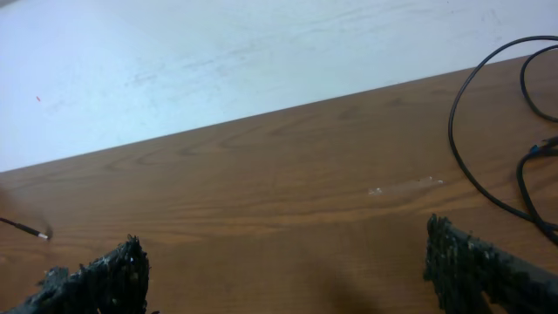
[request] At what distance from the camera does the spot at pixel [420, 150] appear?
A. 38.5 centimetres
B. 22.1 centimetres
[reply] A.
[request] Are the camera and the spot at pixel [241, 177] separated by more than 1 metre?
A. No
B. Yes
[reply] A.
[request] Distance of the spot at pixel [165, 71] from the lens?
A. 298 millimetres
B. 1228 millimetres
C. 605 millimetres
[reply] C.
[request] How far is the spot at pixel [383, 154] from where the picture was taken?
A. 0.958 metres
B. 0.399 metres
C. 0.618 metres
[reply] B.
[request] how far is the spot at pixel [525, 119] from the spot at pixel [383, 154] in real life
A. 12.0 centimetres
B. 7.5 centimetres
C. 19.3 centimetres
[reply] C.
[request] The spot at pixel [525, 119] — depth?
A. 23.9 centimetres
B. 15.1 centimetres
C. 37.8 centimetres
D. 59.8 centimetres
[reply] C.
